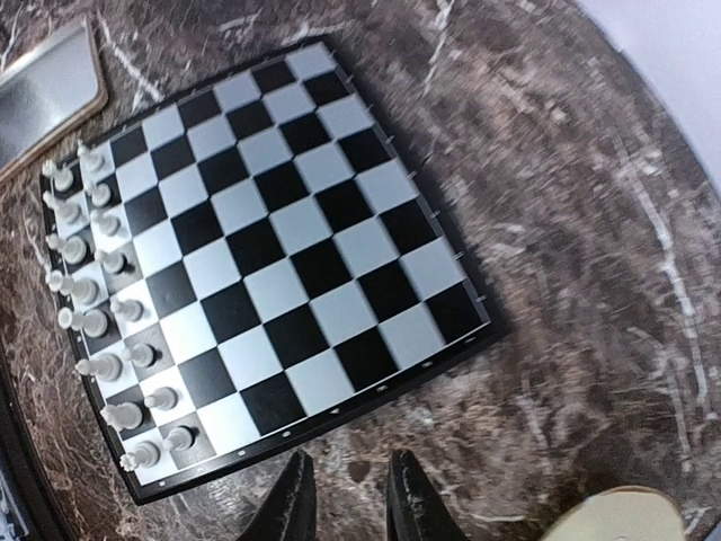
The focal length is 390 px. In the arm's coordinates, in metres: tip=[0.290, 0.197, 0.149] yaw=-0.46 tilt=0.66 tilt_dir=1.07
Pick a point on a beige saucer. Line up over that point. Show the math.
Beige saucer: at (621, 516)
Where the gripper would land: (345, 403)
Gap right in the picture ≈ 0.212 m
Gap up in the picture ≈ -0.110 m
Picture right, in the arm's axes = (cos(yaw), sin(yaw)) = (cos(-0.46), sin(-0.46)) = (0.896, -0.444)
Picture up, in the arm's axes = (-sin(yaw), cos(yaw)) = (0.444, 0.896)
Move = gap right * picture right + gap up * picture up = 0.212 * (0.896, -0.444) + (-0.110) * (0.444, 0.896) = (0.141, -0.193) m
New position = tip + move = (0.290, 0.197) + (0.141, -0.193) = (0.431, 0.004) m
Length of the move = sqrt(0.141^2 + (-0.193)^2) = 0.239 m
Lined up before the move (within 0.02 m)? 0.239 >= 0.02, so no
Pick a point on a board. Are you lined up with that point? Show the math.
Board: at (282, 225)
Where the gripper would land: (345, 403)
Gap right in the picture ≈ -0.041 m
Gap up in the picture ≈ 0.112 m
Picture right, in the arm's axes = (cos(yaw), sin(yaw)) = (cos(-0.46), sin(-0.46)) = (0.896, -0.444)
Picture up, in the arm's axes = (-sin(yaw), cos(yaw)) = (0.444, 0.896)
Move = gap right * picture right + gap up * picture up = -0.041 * (0.896, -0.444) + 0.112 * (0.444, 0.896) = (0.013, 0.119) m
New position = tip + move = (0.290, 0.197) + (0.013, 0.119) = (0.303, 0.316) m
Length of the move = sqrt(0.013^2 + 0.119^2) = 0.120 m
Lined up (within 0.02 m)? 0.120 >= 0.02, so no
